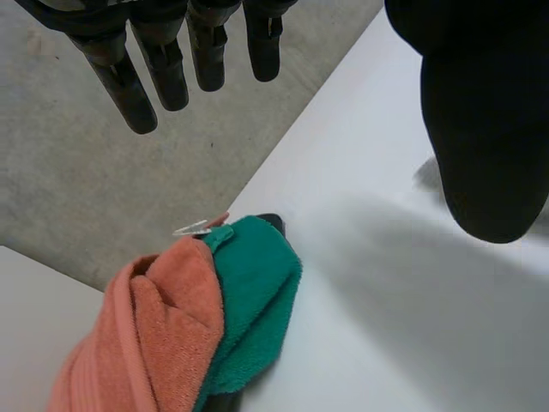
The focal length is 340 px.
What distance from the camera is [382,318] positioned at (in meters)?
0.234

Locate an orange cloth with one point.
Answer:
(155, 336)

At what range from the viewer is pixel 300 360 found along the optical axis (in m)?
0.269

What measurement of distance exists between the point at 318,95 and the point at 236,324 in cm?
48.6

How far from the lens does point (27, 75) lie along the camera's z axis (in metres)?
0.527

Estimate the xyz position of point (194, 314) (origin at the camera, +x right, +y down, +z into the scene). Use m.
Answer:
(-0.070, 0.091, 0.290)

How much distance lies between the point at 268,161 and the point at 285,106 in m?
0.114

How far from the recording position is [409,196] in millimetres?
280

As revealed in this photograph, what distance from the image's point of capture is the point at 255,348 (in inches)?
11.17

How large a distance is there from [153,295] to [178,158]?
380 mm

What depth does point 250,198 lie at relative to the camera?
23.65 inches

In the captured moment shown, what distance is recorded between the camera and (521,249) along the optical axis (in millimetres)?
187

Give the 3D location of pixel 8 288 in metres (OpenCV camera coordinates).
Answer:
(-0.430, 0.129, 0.538)

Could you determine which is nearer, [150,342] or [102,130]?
[150,342]

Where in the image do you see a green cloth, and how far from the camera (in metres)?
[258, 293], 0.306 metres

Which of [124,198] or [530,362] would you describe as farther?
[124,198]

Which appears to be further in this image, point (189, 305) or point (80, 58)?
point (80, 58)

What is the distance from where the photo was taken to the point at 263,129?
0.655 meters

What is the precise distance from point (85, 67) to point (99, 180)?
0.621ft
